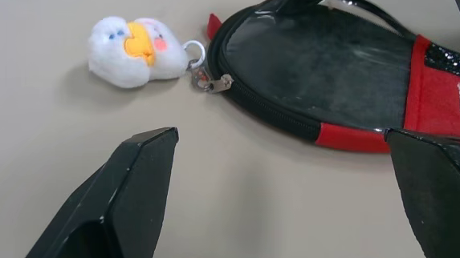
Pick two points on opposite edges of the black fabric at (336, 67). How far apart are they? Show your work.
Physical size ≈ 13.9 cm
Opposite edges: (231, 35), (407, 89)
Size in pixels = √((407 − 231)² + (89 − 35)²) = 184 px
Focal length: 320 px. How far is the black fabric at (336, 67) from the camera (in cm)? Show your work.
Depth = focal length × physical size / size in pixels = 320 × 13.9 / 184 = 24.2 cm
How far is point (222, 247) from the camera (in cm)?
15.5
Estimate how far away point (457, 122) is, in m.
0.206
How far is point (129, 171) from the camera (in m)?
0.068
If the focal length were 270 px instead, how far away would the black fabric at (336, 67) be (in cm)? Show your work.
Depth = focal length × physical size / size in pixels = 270 × 13.9 / 184 = 20.4 cm
